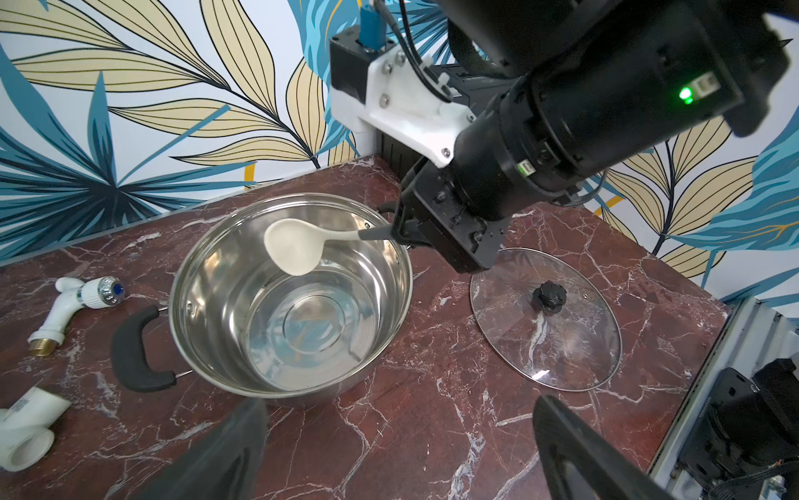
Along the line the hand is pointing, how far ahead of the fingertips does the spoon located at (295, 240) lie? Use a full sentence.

Moving straight along its axis, the tool tip reaches the level of the spoon located at (295, 240) after 11.0 in.

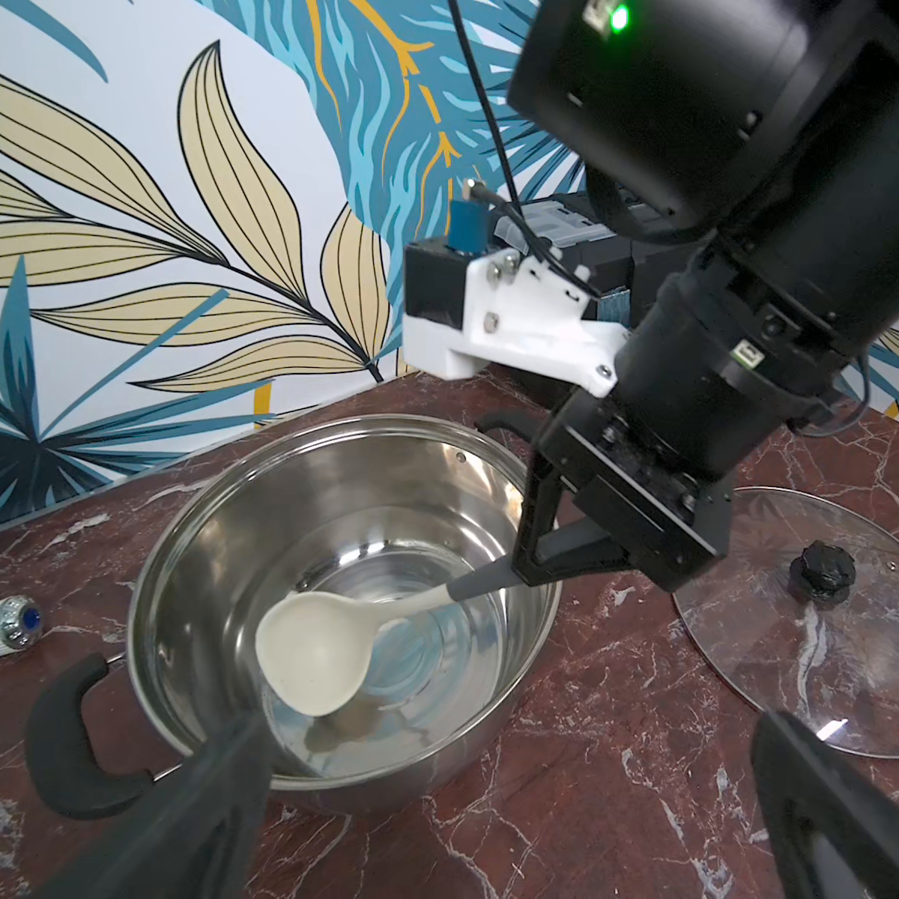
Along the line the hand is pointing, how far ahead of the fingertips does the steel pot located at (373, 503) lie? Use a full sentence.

Moving straight along its axis, the tool tip reaches the level of the steel pot located at (373, 503) after 12.2 in.

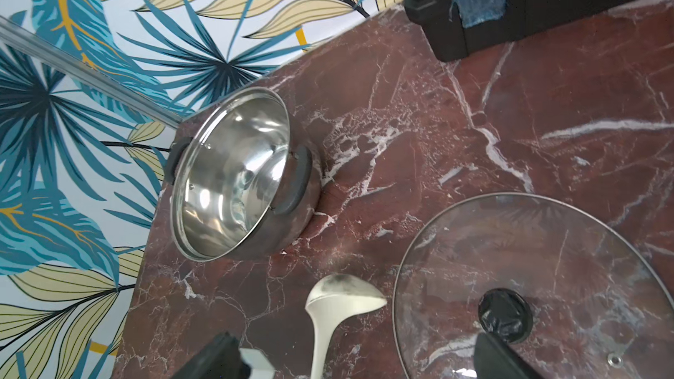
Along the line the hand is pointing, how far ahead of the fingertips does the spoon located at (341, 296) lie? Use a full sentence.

Moving straight along its axis, the tool tip reaches the level of the spoon located at (341, 296) after 5.7 in.

